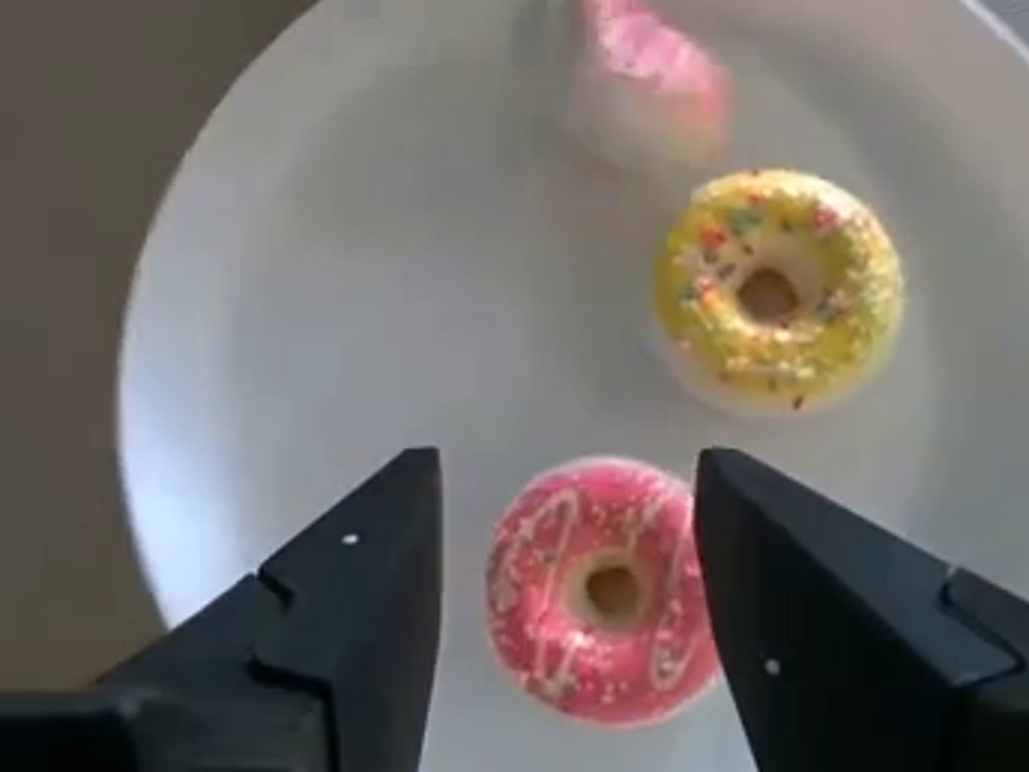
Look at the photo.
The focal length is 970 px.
1. In terms of the image's left and right, which way does the tiny yellow donut @ (779, 267) go to reach the small pink donut @ (599, 602)?
(1) left (2) right
(1) left
2. The tiny yellow donut @ (779, 267) doesn't move. Which direction in the frame, up or down, does the small pink donut @ (599, 602) have to travel to reach it?
(1) up (2) down
(1) up
3. Does the tiny yellow donut @ (779, 267) measure under 8 cm across?
(1) No (2) Yes
(2) Yes
